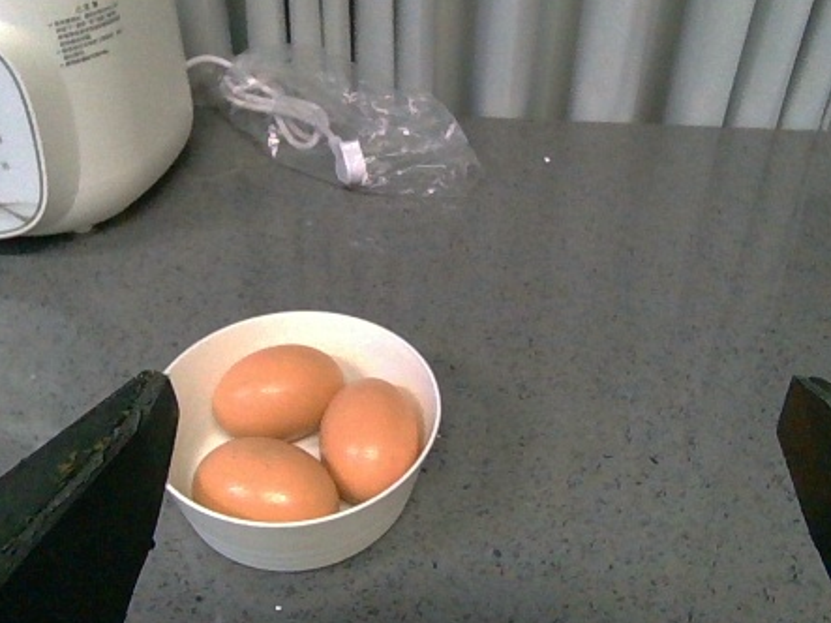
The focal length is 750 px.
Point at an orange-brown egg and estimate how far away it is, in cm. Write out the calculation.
Pixel: (276, 393)
Edge pixels: (214, 393), (334, 393)
Size in pixels = 334 - 214 = 120 px
Actual size ≈ 5.3 cm
Distance = focal length * actual size / size in pixels = 750 * 5.3 / 120 = 33.1 cm
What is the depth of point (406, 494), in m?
0.290
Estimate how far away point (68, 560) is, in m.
0.075
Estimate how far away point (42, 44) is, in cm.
40.6
